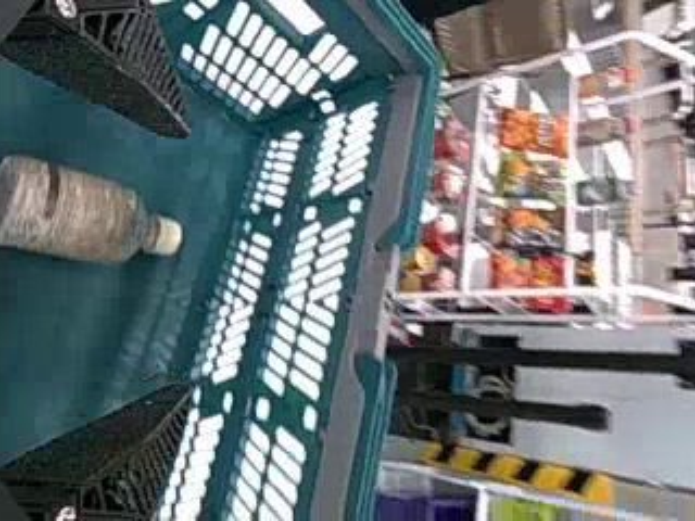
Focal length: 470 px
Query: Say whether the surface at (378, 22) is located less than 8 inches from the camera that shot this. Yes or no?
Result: no
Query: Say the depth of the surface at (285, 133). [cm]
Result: 51.0 centimetres
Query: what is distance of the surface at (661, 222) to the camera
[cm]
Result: 621.1 centimetres
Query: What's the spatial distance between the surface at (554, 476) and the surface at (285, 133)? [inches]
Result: 69.3 inches
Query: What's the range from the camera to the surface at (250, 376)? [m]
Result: 0.393 metres
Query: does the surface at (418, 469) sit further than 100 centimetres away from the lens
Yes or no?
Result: yes
